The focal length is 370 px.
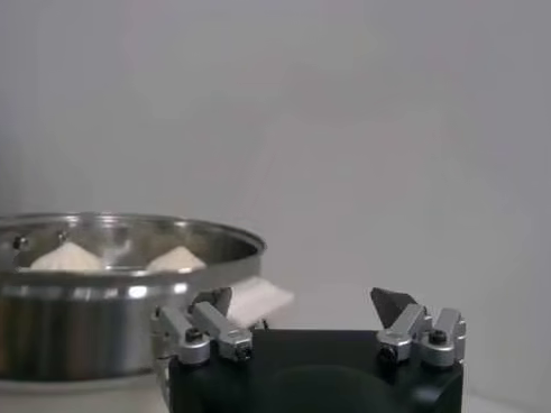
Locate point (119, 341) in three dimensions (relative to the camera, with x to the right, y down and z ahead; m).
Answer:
(-0.121, 0.105, 0.290)

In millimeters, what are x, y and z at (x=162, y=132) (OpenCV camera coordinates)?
(-241, -156, 799)

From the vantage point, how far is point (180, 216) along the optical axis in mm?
776

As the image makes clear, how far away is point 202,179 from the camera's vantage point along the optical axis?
74.5 cm

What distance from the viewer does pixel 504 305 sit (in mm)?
495

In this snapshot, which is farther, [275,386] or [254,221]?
[254,221]

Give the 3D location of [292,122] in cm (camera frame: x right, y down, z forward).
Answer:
(2.9, -14.5, 64.7)

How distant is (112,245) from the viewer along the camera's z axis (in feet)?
1.560

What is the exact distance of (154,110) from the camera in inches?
31.85

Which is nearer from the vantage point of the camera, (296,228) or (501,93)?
(501,93)

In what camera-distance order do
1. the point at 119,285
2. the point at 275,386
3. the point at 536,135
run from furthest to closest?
1. the point at 536,135
2. the point at 119,285
3. the point at 275,386

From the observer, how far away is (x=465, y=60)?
1.682 ft

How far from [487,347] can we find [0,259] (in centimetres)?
61.3

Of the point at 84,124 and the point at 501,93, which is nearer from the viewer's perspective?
the point at 501,93

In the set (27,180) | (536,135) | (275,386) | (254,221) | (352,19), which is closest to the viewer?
(275,386)

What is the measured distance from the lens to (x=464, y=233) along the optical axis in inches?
20.33

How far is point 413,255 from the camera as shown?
54.9 centimetres

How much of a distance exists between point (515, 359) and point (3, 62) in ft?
4.590

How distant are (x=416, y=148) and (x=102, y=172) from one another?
71.2 cm

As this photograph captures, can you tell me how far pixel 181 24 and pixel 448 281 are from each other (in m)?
0.695

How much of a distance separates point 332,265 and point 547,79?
39.3 centimetres

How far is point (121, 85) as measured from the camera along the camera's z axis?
33.77 inches

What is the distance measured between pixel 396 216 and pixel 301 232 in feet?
0.537
